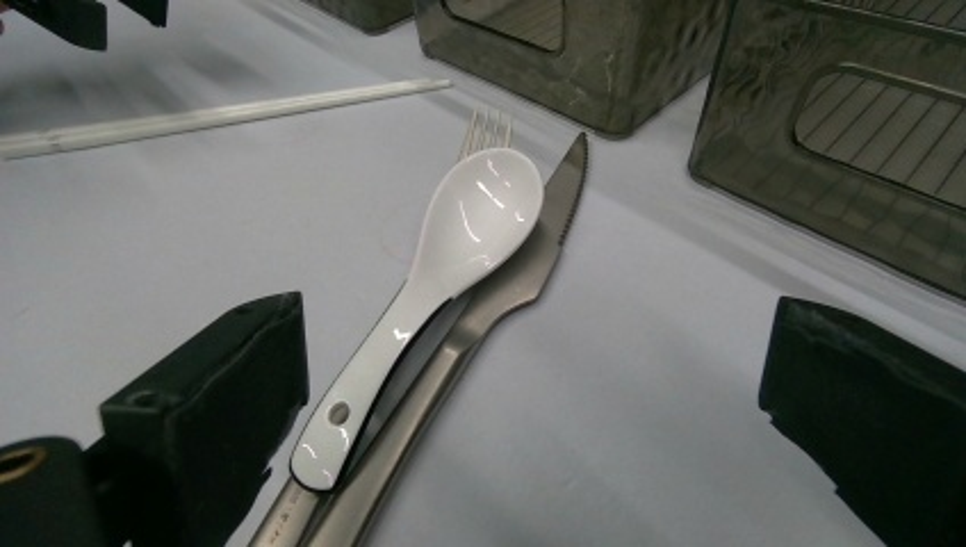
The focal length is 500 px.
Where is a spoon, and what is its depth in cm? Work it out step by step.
Location: (488, 199)
Edges: (292, 463), (523, 155)
Apparent span = √((523 − 292)² + (463 − 155)²) = 385 px
Real span ≈ 13.1 cm
Distance = focal length × real span ÷ apparent span = 500 × 13.1 ÷ 385 = 17.0 cm
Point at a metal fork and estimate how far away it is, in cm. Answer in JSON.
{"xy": [299, 509], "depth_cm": 13.5}
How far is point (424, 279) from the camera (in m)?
0.167
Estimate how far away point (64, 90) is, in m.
0.317
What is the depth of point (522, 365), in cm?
15.9
